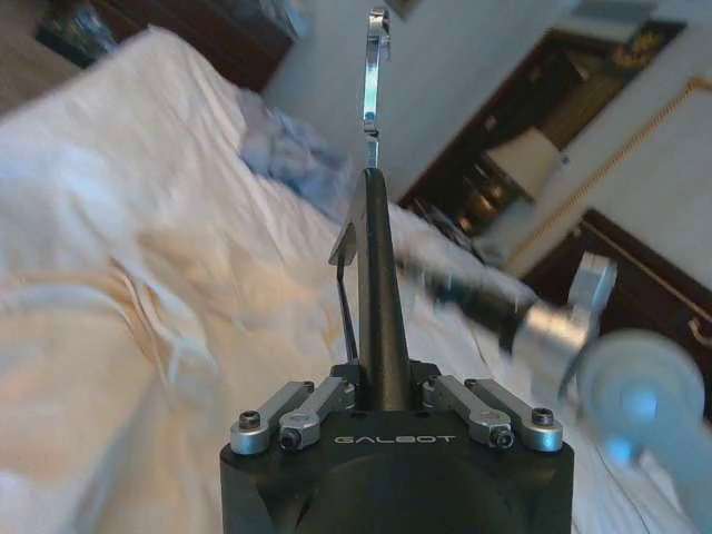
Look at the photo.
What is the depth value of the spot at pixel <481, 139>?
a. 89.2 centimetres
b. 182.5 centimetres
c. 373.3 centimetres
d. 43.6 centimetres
c
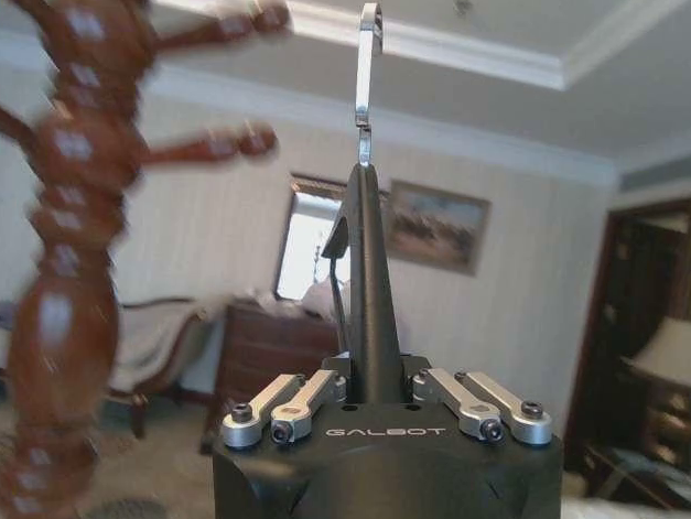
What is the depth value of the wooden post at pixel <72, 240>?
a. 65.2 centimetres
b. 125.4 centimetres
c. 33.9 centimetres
c
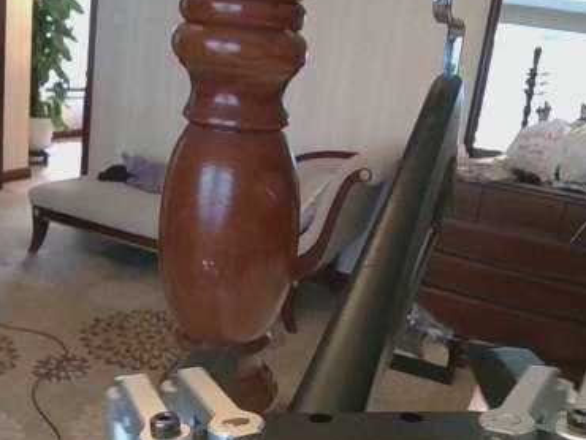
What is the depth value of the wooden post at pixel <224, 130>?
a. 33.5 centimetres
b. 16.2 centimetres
a
